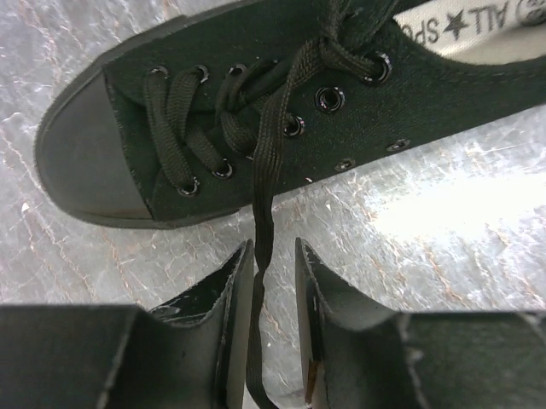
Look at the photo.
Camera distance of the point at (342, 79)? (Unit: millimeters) The depth is 105 mm.
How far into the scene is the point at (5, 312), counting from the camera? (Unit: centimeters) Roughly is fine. The camera is 3 cm from the point at (5, 312).
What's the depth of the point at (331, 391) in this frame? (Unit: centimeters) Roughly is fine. Around 7 cm.
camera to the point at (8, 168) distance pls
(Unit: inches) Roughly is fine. Looks like 8 in.
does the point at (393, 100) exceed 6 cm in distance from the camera Yep.
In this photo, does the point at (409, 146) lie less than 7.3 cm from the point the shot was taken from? Nope.
